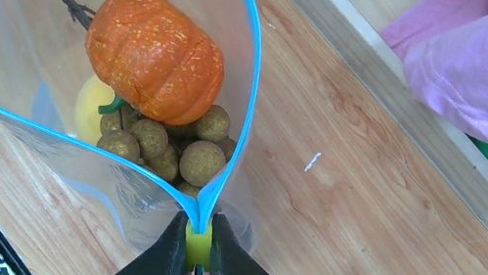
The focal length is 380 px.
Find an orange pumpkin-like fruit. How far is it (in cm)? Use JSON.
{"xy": [149, 52], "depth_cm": 17.5}
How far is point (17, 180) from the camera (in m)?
0.37
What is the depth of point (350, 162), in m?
0.41
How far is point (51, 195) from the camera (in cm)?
37.5
